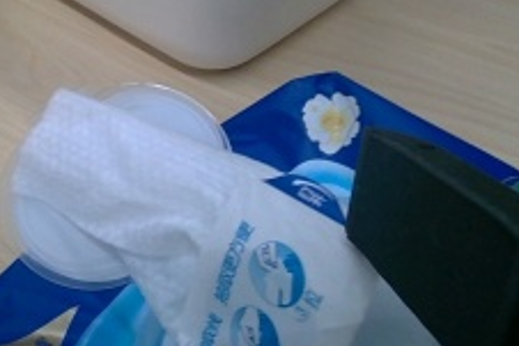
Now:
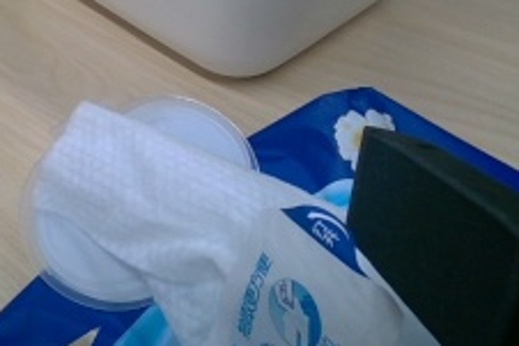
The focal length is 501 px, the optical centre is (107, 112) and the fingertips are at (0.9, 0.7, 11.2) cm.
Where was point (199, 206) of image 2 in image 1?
[173, 183]
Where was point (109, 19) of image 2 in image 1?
[86, 16]
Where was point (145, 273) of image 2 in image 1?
[122, 250]
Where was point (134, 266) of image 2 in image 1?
[111, 244]
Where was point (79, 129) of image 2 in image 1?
[56, 115]
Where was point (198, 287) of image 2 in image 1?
[173, 261]
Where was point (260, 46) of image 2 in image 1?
[233, 41]
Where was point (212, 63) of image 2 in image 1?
[187, 56]
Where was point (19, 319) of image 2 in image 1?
out of view
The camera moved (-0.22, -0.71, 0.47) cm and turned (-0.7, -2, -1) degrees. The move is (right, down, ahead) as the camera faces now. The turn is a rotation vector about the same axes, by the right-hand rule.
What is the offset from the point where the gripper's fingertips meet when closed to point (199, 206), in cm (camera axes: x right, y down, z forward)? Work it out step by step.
Match in image 1: (173, 183)
Lens distortion: small
With the camera's turn undone = (173, 183) rotated by (0.7, 2, 1) degrees = (190, 178)
Parallax in y = 178 - 206 = -28 px
Pixels from centre = 178 - 112 = 66 px
Depth = (focal length · move down - pixels from centre · move ahead) / parallax = (501 · (-0.71) - 66 · 0.47) / (-28) = (-355.71 - 31.02) / (-28) = -386.73 / (-28) = 13.8 cm
Right of the camera = (x - centre x) · depth / focal length = (199 - 107) · 13.8 / 501 = 2.5 cm
Down from the camera = (y - centre y) · depth / focal length = (206 - 112) · 13.8 / 501 = 2.6 cm
From the fingertips = (right, down, depth) - fingertips = (2.5, 2.6, 13.8) - (0.9, 0.7, 11.2) = (1.6, 1.9, 2.6) cm
Is that point where the fingertips would close? no
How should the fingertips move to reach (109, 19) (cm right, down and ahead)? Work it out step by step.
Match in image 1: (86, 16)
Lens distortion: small
With the camera's turn undone = (86, 16) rotated by (0.7, 2, 1) degrees = (105, 10)
Parallax in y = 10 - 19 = -9 px, too small to triangulate
Depth by eye ≈ 32.7 cm
Right of the camera = (x - centre x) · depth / focal length = (109 - 107) · 32.7 / 501 = 0.1 cm
Down from the camera = (y - centre y) · depth / focal length = (19 - 112) · 32.7 / 501 = -6.1 cm
From the fingertips = (right, down, depth) - fingertips = (0.1, -6.1, 32.7) - (0.9, 0.7, 11.2) = (-0.8, -6.8, 21.5) cm
Is that point where the fingertips would close? no
